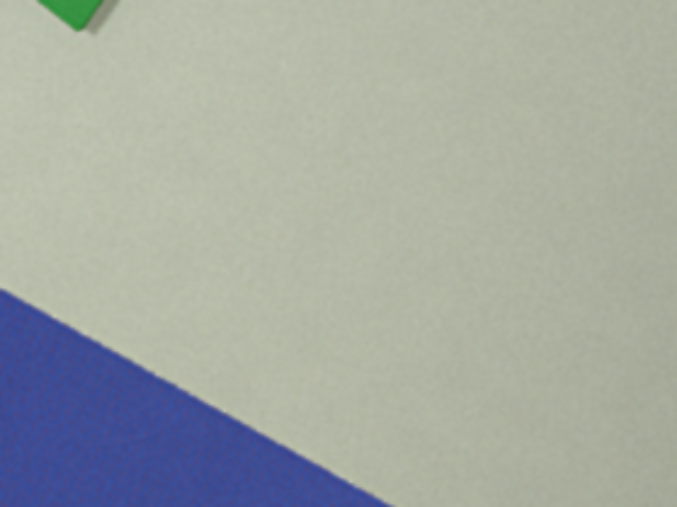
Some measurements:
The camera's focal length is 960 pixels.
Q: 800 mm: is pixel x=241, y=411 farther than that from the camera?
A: No
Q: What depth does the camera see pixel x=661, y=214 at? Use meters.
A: 0.38 m
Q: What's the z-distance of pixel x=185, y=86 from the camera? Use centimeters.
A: 39 cm
